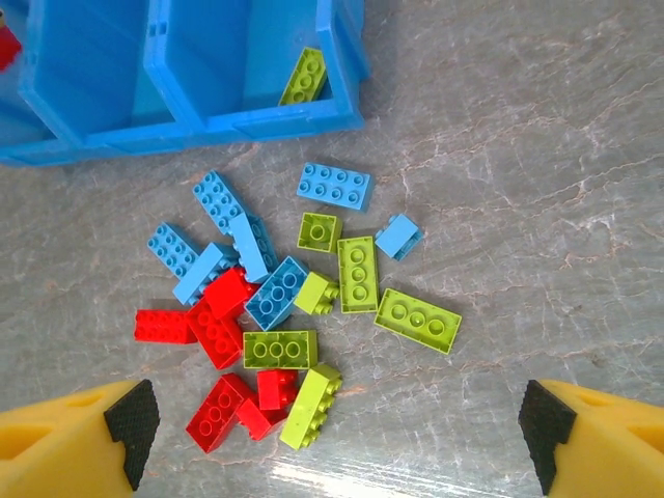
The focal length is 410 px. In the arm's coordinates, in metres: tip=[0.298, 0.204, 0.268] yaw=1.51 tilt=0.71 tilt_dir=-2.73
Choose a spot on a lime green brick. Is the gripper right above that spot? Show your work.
Lime green brick: at (307, 415)
Where the gripper would land: (450, 339)
Offset right in the picture ≈ -0.111 m
Offset up in the picture ≈ -0.061 m
Picture right, in the arm's axes = (cos(yaw), sin(yaw)) = (cos(1.51), sin(1.51)) = (0.061, 0.998)
Picture up, in the arm's axes = (-sin(yaw), cos(yaw)) = (-0.998, 0.061)
Move = offset right × picture right + offset up × picture up = -0.111 × (0.061, 0.998) + (-0.061) × (-0.998, 0.061) = (0.054, -0.114) m
Target = tip + move = (0.298, 0.204) + (0.054, -0.114) = (0.352, 0.090) m
Length of the move = √(0.054² + (-0.114)²) = 0.126 m
Lined up (within 0.02 m)? 0.126 ≥ 0.02, so no
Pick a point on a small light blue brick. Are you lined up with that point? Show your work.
Small light blue brick: at (339, 187)
Where the gripper would land: (450, 339)
Offset right in the picture ≈ -0.086 m
Offset up in the picture ≈ 0.129 m
Picture right, in the arm's axes = (cos(yaw), sin(yaw)) = (cos(1.51), sin(1.51)) = (0.061, 0.998)
Picture up, in the arm's axes = (-sin(yaw), cos(yaw)) = (-0.998, 0.061)
Move = offset right × picture right + offset up × picture up = -0.086 × (0.061, 0.998) + 0.129 × (-0.998, 0.061) = (-0.134, -0.078) m
Target = tip + move = (0.298, 0.204) + (-0.134, -0.078) = (0.164, 0.126) m
Length of the move = √((-0.134)² + (-0.078)²) = 0.155 m
Lined up (within 0.02 m)? 0.155 ≥ 0.02, so no
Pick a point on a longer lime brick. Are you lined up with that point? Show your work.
Longer lime brick: at (358, 269)
Where the gripper would land: (450, 339)
Offset right in the picture ≈ -0.074 m
Offset up in the picture ≈ 0.058 m
Picture right, in the arm's axes = (cos(yaw), sin(yaw)) = (cos(1.51), sin(1.51)) = (0.061, 0.998)
Picture up, in the arm's axes = (-sin(yaw), cos(yaw)) = (-0.998, 0.061)
Move = offset right × picture right + offset up × picture up = -0.074 × (0.061, 0.998) + 0.058 × (-0.998, 0.061) = (-0.062, -0.070) m
Target = tip + move = (0.298, 0.204) + (-0.062, -0.070) = (0.236, 0.134) m
Length of the move = √((-0.062)² + (-0.070)²) = 0.094 m
Lined up (within 0.02 m)? 0.094 ≥ 0.02, so no
